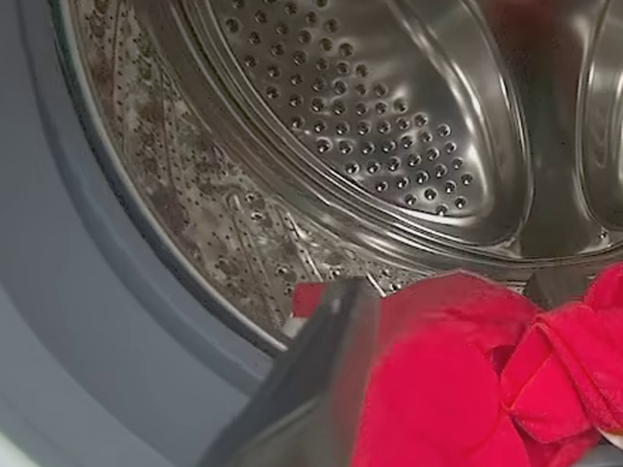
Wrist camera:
Tell me how much more distant pixel (113,237) is than pixel (36,218). Answer in m. Roughly is fine. Answer in a sentence.
Answer: Pixel (113,237) sits 0.04 metres further back.
What distance separates pixel (2,237) from the red clothes at (452,453) in m? Roughly is fine. Answer in a sentence.
Answer: That's roughly 0.14 metres.
distance from camera to the red clothes at (452,453) in m? Roughly is fine. Tell me briefly.
Answer: 0.22 metres or so.
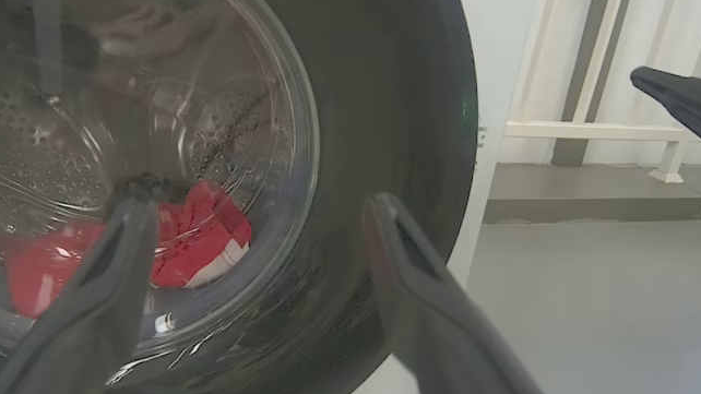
Tell me how much more distant pixel (661,183) is than pixel (293,252). Answer in m. Roughly is fine. Answer in a sentence.
Answer: Pixel (661,183) sits 1.17 metres further back.
What distance separates pixel (98,110) from the door at (260,206) in m? Roughly is fine. Answer in a sentence.
Answer: That's roughly 0.14 metres.
distance from camera to the door at (260,206) in m? Roughly is fine. Tell me briefly.
Answer: 0.39 metres or so.
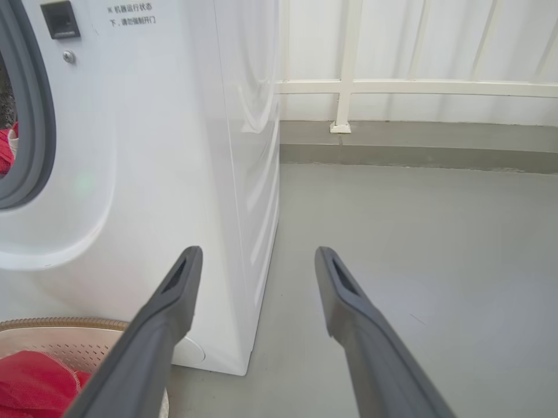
Tell me how much more distant pixel (248,380) is than the washing machine at (157,144). Answer in m. Roughly is fine. Answer in a sentence.
Answer: Pixel (248,380) sits 0.23 metres further back.
What distance separates pixel (311,328) from the washing machine at (157,144) in m? Roughly is fine. Answer in a sentence.
Answer: That's roughly 0.41 metres.
distance from camera to pixel (55,183) in m? Roughly is fine. Tell me briefly.
Answer: 0.24 metres or so.
